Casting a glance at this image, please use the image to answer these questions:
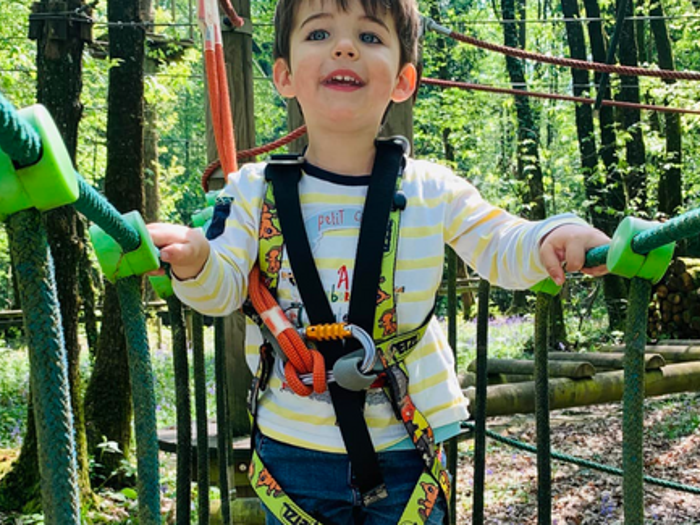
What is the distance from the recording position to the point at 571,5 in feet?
41.5

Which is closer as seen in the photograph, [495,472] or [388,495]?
[388,495]

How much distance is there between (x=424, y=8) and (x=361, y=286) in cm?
1428

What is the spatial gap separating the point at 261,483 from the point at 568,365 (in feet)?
9.60

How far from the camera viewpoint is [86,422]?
5.38 metres

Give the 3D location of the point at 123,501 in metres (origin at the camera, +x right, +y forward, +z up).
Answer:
(-1.35, 4.98, -1.43)

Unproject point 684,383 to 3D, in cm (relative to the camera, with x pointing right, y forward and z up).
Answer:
(197, 472, -72)

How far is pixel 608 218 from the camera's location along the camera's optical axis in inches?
433

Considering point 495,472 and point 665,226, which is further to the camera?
point 495,472

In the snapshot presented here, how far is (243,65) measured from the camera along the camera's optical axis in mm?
3288

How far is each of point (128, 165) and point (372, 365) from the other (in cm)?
405

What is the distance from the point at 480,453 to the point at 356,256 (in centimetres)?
80

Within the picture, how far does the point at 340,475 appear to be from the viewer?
1.52m

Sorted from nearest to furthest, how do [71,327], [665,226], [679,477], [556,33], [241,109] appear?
[665,226], [241,109], [71,327], [679,477], [556,33]

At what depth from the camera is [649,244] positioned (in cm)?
122

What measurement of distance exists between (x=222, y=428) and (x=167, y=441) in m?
1.19

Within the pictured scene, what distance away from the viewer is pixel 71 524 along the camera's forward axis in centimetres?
91

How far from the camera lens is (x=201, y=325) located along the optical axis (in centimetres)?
192

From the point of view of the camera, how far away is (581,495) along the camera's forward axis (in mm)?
5269

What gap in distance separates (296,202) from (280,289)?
0.57ft

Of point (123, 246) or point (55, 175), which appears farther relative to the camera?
point (123, 246)

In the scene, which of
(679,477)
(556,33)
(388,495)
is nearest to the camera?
(388,495)

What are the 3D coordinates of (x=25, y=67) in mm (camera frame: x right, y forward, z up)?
(-3273, 8449, 1975)
